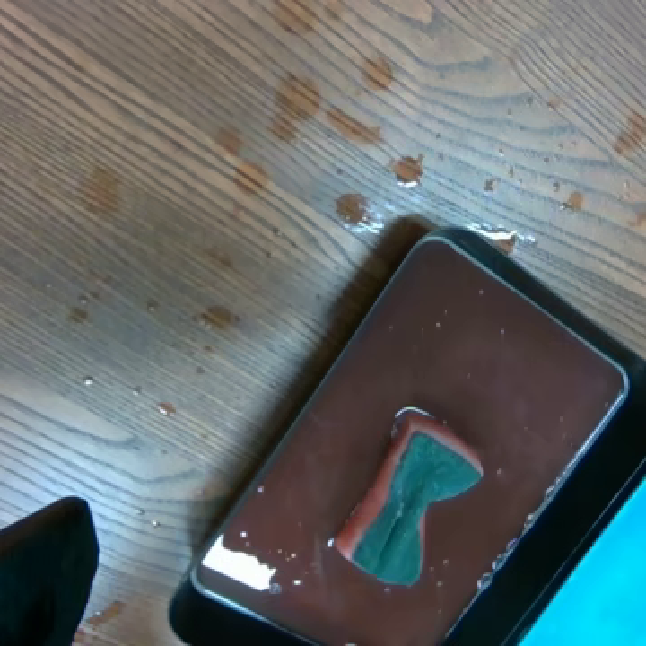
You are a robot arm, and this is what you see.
1. how much the gripper must go left-right, up-down and front-back for touching the turquoise tray at (605, 609)? Roughly is fine.
Right 16 cm, down 28 cm and forward 20 cm.
2. would 10 cm of forward travel leave the gripper short of the green-and-rust sponge at (431, 467)
True or false?
True.
3. In the left-right direction, how far is the green-and-rust sponge at (431, 467) from the fingers? Roughly is fine.
Right 3 cm.
